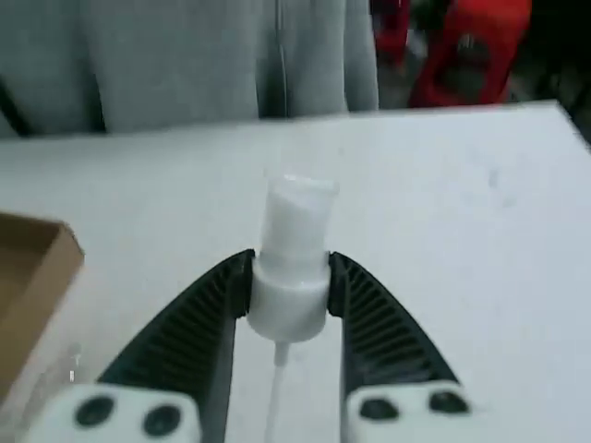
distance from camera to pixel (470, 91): 159.2 centimetres
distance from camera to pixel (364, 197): 49.0 centimetres
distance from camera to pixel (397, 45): 175.9 centimetres
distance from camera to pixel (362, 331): 10.3 centimetres
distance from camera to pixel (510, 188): 51.1 centimetres
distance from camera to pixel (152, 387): 8.1 centimetres
